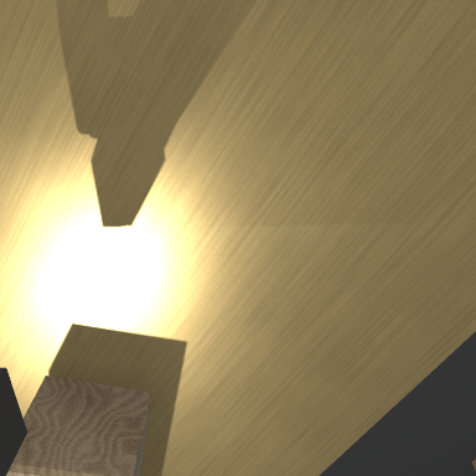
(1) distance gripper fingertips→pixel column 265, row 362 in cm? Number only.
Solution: 5.7
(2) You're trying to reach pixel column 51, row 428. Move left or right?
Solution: left
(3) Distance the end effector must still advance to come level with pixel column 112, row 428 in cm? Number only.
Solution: 2.8
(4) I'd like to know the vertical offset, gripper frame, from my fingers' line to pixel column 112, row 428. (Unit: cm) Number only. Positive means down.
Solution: 4.1
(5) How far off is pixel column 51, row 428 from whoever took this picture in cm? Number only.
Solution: 14.5
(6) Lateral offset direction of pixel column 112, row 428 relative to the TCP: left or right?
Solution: left
